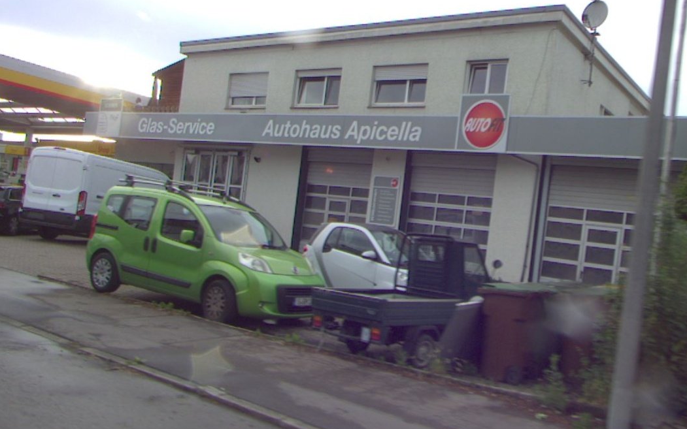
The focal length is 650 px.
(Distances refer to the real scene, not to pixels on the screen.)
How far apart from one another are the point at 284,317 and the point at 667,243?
16.4 ft

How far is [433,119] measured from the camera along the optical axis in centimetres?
1755

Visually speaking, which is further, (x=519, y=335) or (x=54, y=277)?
(x=54, y=277)

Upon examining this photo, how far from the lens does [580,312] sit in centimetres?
712

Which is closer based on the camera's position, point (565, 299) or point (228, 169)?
point (565, 299)

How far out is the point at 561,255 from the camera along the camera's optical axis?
17.6 meters

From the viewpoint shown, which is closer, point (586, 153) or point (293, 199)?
point (586, 153)

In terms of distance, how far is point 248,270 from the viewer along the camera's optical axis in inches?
350

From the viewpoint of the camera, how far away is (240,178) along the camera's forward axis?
92.6 feet

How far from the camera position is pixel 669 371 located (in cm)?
569

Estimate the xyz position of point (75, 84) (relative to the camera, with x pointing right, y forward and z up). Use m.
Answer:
(-11.40, 29.91, 5.36)

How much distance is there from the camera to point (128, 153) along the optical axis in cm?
2949

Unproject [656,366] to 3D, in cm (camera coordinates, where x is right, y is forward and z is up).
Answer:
(309, 598, -145)

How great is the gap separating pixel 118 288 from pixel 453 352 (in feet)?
18.6

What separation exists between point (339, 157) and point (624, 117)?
9428 millimetres

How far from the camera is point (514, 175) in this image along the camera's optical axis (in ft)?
54.8

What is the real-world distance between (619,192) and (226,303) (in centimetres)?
1045

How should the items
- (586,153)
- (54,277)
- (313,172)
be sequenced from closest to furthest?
(54,277)
(586,153)
(313,172)

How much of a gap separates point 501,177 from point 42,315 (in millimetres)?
11760

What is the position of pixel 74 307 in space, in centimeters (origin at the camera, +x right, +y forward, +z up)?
(-358, 927, -122)

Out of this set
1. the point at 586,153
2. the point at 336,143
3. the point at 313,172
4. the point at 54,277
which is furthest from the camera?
the point at 313,172

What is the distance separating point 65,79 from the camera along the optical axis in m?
29.6

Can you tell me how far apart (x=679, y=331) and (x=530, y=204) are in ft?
32.9
